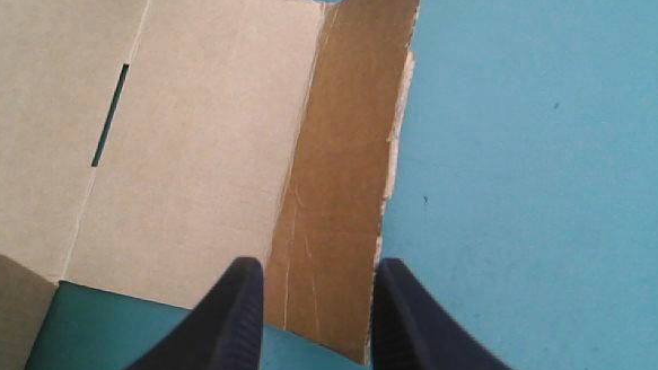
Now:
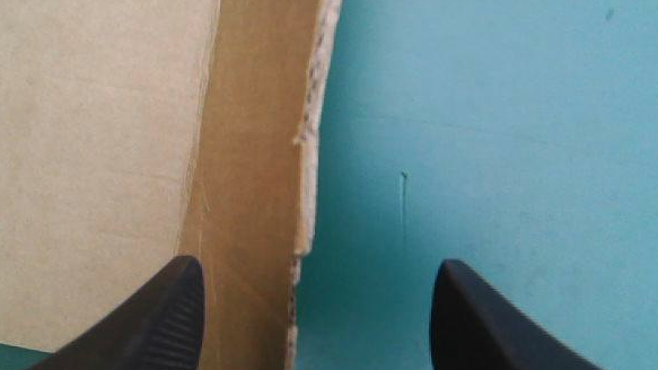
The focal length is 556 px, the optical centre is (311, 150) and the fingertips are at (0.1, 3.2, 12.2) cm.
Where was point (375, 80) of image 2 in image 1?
[409, 137]
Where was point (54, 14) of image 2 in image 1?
[204, 84]
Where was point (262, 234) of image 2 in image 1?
[356, 199]
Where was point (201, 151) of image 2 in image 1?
[294, 173]
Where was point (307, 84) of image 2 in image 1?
[395, 113]
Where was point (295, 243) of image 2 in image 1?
[384, 192]
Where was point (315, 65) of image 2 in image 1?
[399, 105]
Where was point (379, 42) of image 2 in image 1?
[413, 113]
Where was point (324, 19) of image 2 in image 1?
[403, 84]
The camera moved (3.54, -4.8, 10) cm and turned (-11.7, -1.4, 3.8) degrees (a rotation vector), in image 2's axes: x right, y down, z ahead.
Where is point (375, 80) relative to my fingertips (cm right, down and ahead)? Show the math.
In image 1: (409, 137)
Lens distortion: small
Corrected for the turn = (409, 137) rotated by (11.7, 1.4, -3.8) degrees = (421, 14)
Shift in y = 14 − 80 = -66 px
Pixels from centre = 14 − 150 = -136 px
Depth = (focal length × move down − pixels from centre × move ahead) / shift = (556 × (-4.8) − (-136) × 10) / (-66) = (-2668.8 − (-1360)) / (-66) = -1308.8 / (-66) = 19.8 cm
Right of the camera = (x − centre x) × depth / focal length = (375 − 311) × 19.8 / 556 = 2.3 cm
Down from the camera = (y − centre y) × depth / focal length = (80 − 150) × 19.8 / 556 = -2.5 cm
Offset = (right, down, depth) − fingertips = (2.3, -2.5, 19.8) − (0.1, 3.2, 12.2) = (2.2, -5.7, 7.6) cm
Is that point where the fingertips would close? no
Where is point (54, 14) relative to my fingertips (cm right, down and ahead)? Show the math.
In image 1: (204, 84)
Lens distortion: small
Corrected for the turn = (204, 84) rotated by (11.7, 1.4, -3.8) degrees = (205, -28)
Shift in x = 205 − 54 = 151 px
Pixels from centre = 205 − 311 = -106 px
Depth = (focal length × move right − pixels from centre × move ahead) / shift = (556 × 3.54 − (-106) × 10) / 151 = (1968.24 − (-1060)) / 151 = 3028.24 / 151 = 20.1 cm
Right of the camera = (x − centre x) × depth / focal length = (54 − 311) × 20.1 / 556 = -9.3 cm
Down from the camera = (y − centre y) × depth / focal length = (14 − 150) × 20.1 / 556 = -4.9 cm
Offset = (right, down, depth) − fingertips = (-9.3, -4.9, 20.1) − (0.1, 3.2, 12.2) = (-9.4, -8.1, 7.9) cm
Is that point where the fingertips would close? no
